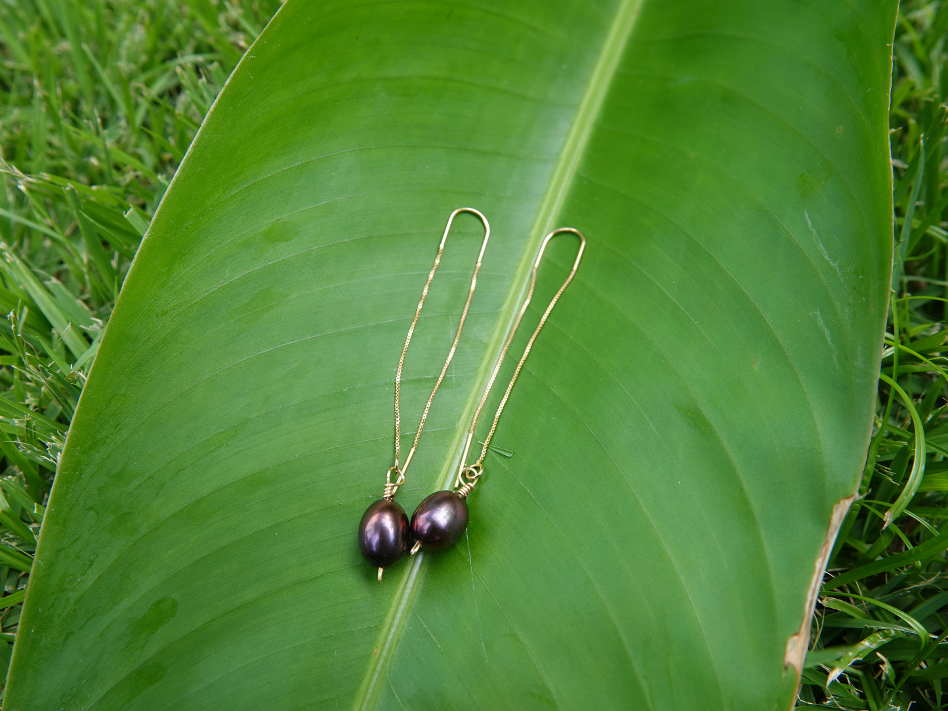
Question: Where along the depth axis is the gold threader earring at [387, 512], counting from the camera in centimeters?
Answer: 12.8 cm.

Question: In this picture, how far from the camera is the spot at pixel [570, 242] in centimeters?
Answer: 14.9 cm.

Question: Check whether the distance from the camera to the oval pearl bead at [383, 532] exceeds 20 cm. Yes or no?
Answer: No.

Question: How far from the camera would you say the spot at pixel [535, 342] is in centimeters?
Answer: 14.2 cm.

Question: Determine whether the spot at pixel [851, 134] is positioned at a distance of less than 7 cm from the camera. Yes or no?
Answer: No.

